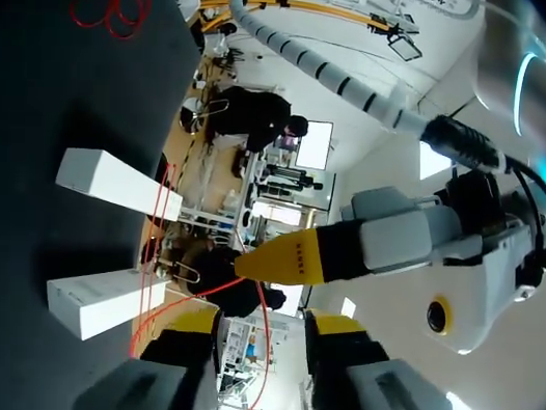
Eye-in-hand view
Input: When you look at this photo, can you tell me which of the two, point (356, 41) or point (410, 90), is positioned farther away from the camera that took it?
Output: Point (410, 90)
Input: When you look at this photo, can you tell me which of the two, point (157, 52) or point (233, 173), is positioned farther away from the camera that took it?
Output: Point (233, 173)
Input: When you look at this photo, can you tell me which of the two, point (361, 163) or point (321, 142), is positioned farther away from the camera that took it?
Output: Point (361, 163)
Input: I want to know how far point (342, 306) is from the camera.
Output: 3.74 m
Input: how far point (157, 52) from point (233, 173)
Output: 3.80 m
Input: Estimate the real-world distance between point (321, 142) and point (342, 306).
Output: 3.07 m
